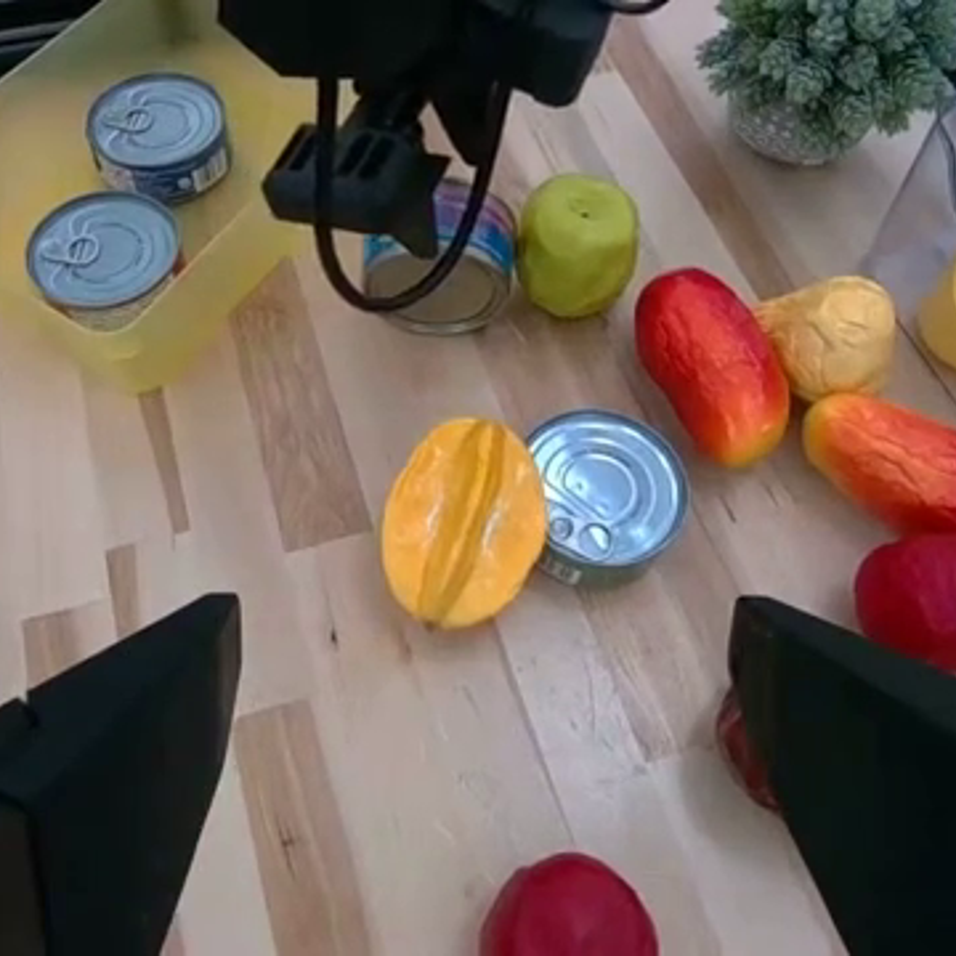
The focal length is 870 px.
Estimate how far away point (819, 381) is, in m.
0.440
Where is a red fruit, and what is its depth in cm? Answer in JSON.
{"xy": [933, 582], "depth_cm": 37.5}
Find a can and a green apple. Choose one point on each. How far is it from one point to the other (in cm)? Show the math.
Can: pixel (614, 481), depth ≈ 42.1 cm
Green apple: pixel (580, 227), depth ≈ 45.8 cm
Difference in the image plane ≈ 13.6 cm
Depth difference = 45.8 − 42.1 = 3.7 cm
Straight-line distance = √(difference in the image plane² + depth difference²) = √(13.6² + 3.7²) = 14.1 cm
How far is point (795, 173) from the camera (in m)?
0.569
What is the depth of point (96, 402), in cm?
47.7
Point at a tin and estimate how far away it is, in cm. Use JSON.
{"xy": [102, 242], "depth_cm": 48.8}
